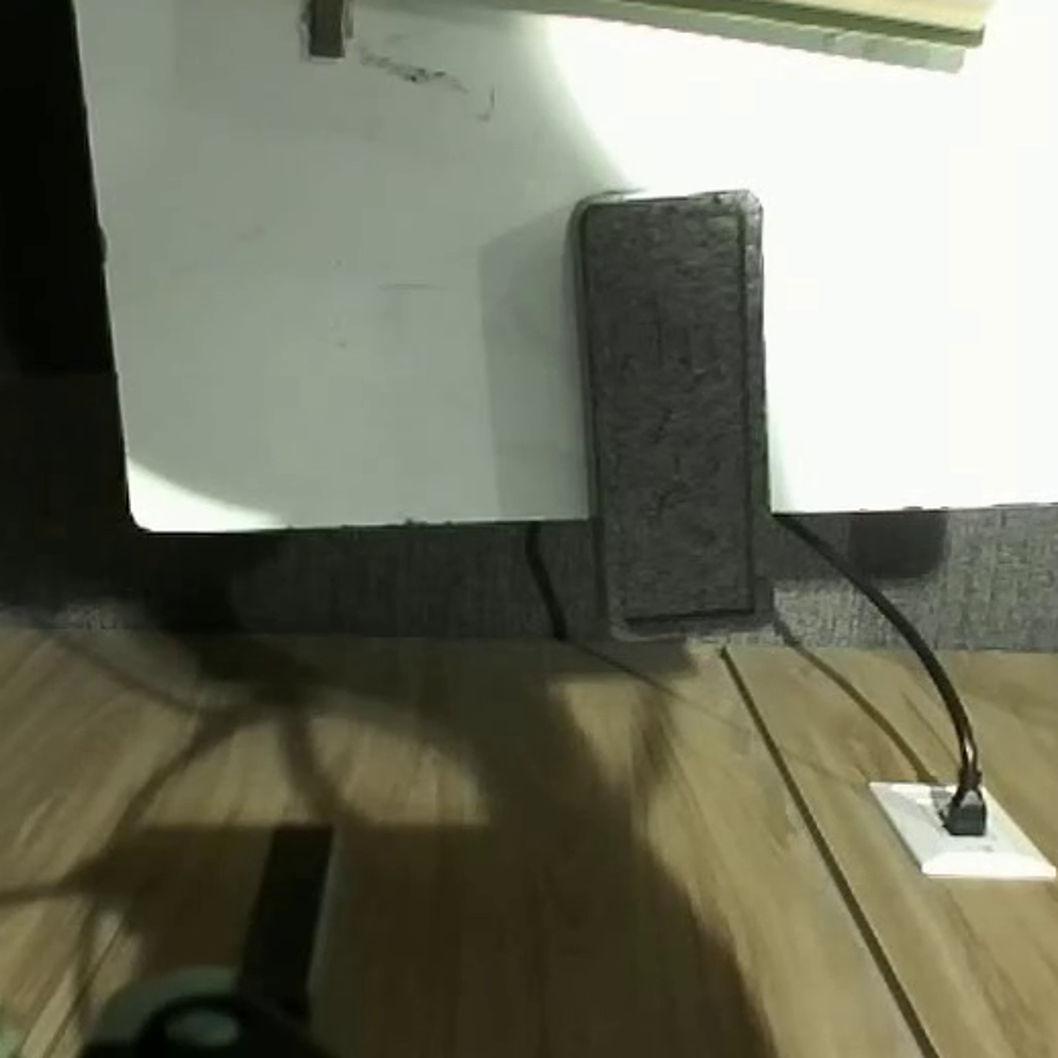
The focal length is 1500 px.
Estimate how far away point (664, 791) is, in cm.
109.1
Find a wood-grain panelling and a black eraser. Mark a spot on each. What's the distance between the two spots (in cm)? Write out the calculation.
Wood-grain panelling: pixel (597, 842), depth ≈ 100.2 cm
Black eraser: pixel (679, 395), depth ≈ 43.5 cm
Offset across the image ≈ 17.7 cm
Depth offset = 100.2 − 43.5 = 56.7 cm
Distance = √(offset across the image² + depth offset²) = √(17.7² + 56.7²) = 59.4 cm
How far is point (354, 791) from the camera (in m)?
1.08
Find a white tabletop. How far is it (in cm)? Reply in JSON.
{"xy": [331, 372], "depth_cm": 45.2}
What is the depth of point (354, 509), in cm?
46.4
